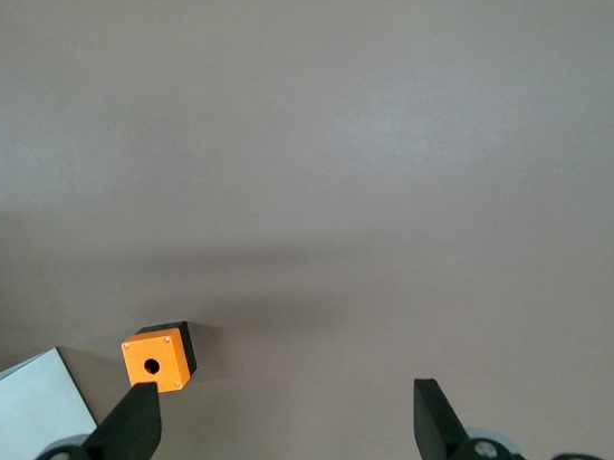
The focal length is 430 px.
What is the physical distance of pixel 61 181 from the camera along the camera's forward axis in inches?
24.73

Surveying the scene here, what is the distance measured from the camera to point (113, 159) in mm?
618

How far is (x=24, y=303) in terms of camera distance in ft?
2.155

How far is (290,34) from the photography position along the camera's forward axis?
576 millimetres

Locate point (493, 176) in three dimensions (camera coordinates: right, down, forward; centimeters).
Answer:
(25.3, -7.2, 57.7)

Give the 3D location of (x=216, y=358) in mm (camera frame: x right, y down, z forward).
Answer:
(-135, 192, 644)

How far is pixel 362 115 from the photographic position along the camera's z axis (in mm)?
581

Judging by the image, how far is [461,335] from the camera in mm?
608

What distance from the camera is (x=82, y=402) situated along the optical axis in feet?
2.175

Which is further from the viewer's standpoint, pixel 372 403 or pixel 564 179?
pixel 372 403

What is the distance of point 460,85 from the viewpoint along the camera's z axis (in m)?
0.565

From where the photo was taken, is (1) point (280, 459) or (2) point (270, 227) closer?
(2) point (270, 227)

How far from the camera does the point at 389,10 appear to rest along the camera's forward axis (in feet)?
1.841

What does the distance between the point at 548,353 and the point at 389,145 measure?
1.215ft

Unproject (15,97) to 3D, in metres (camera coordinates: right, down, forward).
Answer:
(-0.416, -0.189, 0.618)

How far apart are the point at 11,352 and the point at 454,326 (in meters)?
0.670

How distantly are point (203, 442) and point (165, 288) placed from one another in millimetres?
248

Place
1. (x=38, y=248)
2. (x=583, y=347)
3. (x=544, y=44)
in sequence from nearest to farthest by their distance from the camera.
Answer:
1. (x=544, y=44)
2. (x=583, y=347)
3. (x=38, y=248)

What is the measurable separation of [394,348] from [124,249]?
0.418 m

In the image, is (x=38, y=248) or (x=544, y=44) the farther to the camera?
(x=38, y=248)

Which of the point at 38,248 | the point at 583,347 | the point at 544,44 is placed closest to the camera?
the point at 544,44

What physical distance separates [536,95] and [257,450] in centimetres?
64.6

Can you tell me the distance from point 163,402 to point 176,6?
0.573 metres
